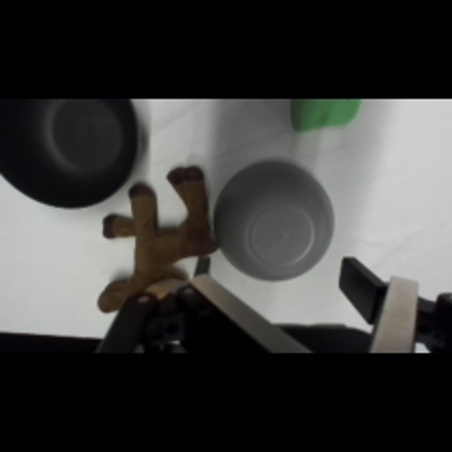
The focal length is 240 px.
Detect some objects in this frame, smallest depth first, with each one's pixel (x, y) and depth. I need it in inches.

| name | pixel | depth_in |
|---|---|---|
| gray bowl | [273, 220] | 11.9 |
| green block | [307, 114] | 12.1 |
| brown stuffed animal | [156, 251] | 12.7 |
| black pan | [57, 152] | 13.0 |

